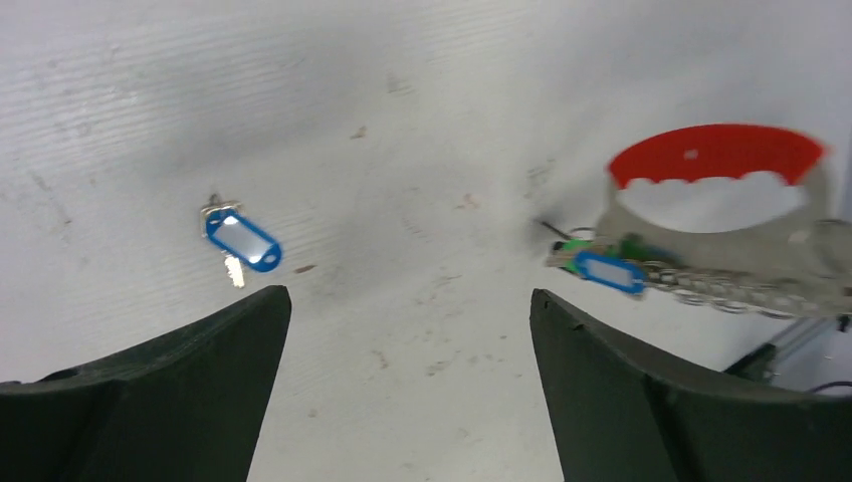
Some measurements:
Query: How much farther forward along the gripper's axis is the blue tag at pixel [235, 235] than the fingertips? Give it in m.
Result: 0.083 meters in the pointing direction.
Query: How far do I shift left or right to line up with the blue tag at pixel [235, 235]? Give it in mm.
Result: Best guess: 106 millimeters to the left.
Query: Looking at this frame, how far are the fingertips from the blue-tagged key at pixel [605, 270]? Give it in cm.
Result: Estimated at 15.0 centimeters.
